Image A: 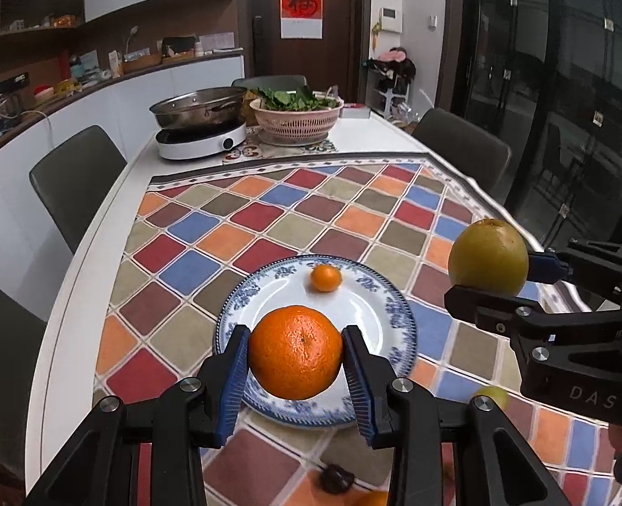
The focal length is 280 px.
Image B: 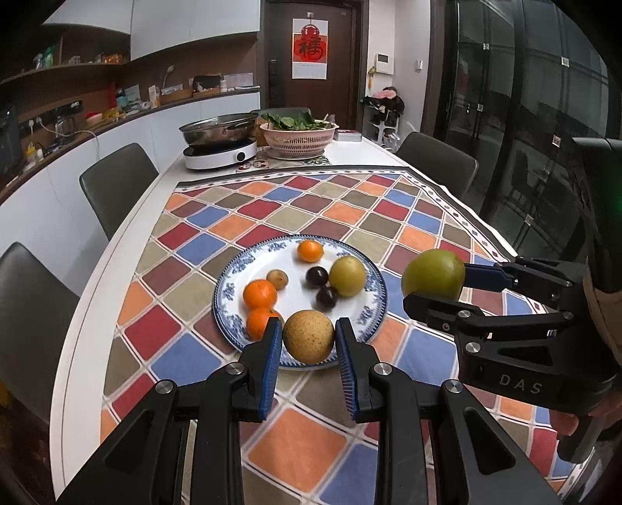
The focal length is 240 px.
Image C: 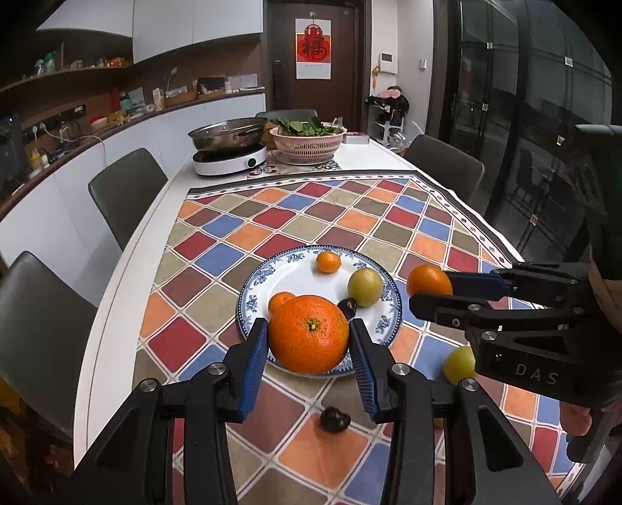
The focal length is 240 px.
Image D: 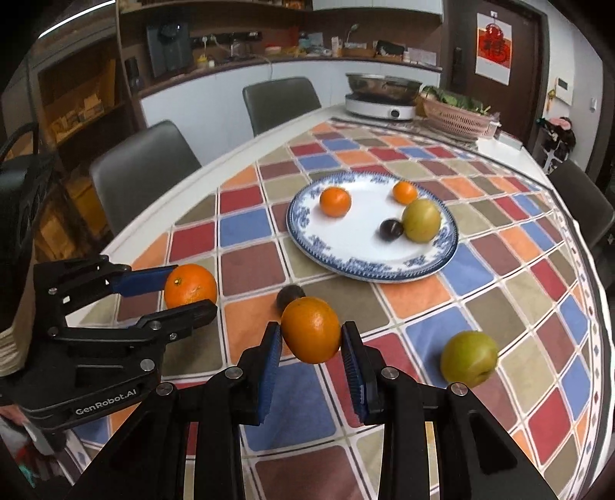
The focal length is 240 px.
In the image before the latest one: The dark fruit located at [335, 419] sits 19 centimeters from the camera.
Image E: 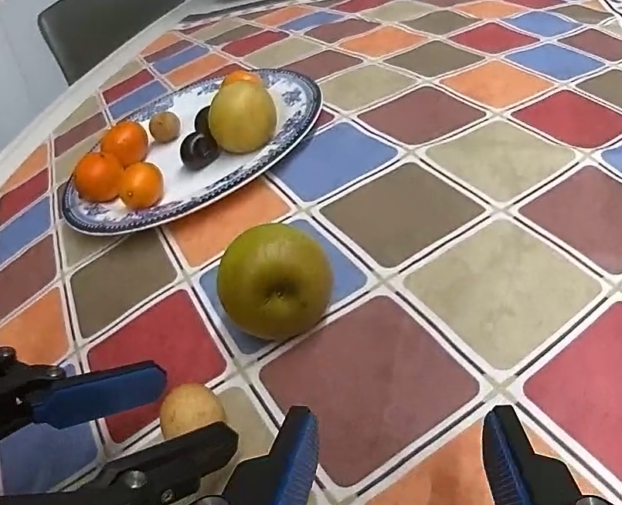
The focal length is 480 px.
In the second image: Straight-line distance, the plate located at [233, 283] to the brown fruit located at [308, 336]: 21 centimeters.
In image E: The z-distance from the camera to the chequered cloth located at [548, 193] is 23 centimeters.
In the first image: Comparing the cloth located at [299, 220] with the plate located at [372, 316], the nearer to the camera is the plate.
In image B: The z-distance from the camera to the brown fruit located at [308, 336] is 11 centimeters.
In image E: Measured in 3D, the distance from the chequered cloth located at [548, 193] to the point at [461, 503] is 17 centimeters.
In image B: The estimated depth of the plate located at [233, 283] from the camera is 30 centimeters.
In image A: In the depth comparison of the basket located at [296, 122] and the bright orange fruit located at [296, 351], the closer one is the bright orange fruit.
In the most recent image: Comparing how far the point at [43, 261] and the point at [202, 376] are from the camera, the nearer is the point at [202, 376].
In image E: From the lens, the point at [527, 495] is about 8 centimeters away.
